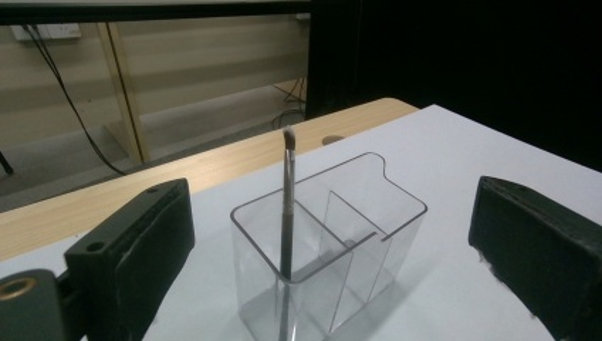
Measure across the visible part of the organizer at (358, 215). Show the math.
Physical span ≈ 13.7 cm
Edges: (238, 290), (425, 212)
Span in the image = √((425 − 238)² + (290 − 212)²) = 203 px
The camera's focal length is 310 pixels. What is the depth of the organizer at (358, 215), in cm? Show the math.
Distance = focal length × physical span / span in the image = 310 × 13.7 / 203 = 20.9 cm
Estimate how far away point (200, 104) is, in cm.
193.7
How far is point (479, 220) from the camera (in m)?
0.089
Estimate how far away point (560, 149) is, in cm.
84.8
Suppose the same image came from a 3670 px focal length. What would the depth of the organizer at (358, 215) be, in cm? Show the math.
Distance = focal length × physical span / span in the image = 3670 × 13.7 / 203 = 247.7 cm
